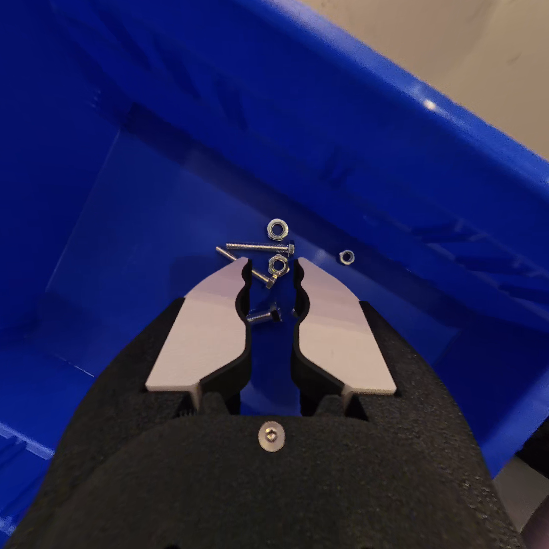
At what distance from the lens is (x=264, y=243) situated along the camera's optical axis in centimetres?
14.8

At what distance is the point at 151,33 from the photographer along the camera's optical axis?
0.075m

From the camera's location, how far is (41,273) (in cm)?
15.3

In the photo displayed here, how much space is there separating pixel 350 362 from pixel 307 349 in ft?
0.043

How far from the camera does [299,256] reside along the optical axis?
0.502 ft

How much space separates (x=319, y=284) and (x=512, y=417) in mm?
116

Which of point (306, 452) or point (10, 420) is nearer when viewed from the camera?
point (306, 452)

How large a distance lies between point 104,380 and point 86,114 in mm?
143

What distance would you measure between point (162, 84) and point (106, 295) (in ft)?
0.441

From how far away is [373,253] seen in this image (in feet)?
0.496

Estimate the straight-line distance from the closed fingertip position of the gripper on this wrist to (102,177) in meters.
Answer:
0.125

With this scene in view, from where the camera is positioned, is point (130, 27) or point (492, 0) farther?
point (492, 0)

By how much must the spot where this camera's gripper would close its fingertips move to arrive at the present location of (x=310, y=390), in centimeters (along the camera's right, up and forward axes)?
(1.2, -4.5, -7.1)

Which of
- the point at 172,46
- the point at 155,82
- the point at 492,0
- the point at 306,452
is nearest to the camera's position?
the point at 306,452

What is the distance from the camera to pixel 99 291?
0.530 feet

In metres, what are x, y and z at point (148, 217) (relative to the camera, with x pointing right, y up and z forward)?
(-0.084, 0.038, 0.154)

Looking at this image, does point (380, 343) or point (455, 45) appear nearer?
point (380, 343)

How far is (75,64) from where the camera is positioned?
11.0 centimetres

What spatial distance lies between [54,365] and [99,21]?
0.197m

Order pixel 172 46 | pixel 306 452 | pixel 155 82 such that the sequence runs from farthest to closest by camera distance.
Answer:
pixel 155 82 → pixel 172 46 → pixel 306 452

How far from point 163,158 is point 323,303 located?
13.8 cm

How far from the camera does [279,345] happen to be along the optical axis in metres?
0.162

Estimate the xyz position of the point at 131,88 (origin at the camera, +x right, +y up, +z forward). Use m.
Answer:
(-0.079, 0.103, 0.127)

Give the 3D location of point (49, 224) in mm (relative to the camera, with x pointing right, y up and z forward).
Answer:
(-137, 31, 140)

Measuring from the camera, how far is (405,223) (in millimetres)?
97

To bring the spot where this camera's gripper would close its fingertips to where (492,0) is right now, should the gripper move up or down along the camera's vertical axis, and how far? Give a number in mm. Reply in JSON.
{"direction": "up", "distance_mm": 149}

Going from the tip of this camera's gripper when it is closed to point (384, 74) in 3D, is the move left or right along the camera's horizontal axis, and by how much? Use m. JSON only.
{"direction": "right", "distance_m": 0.024}
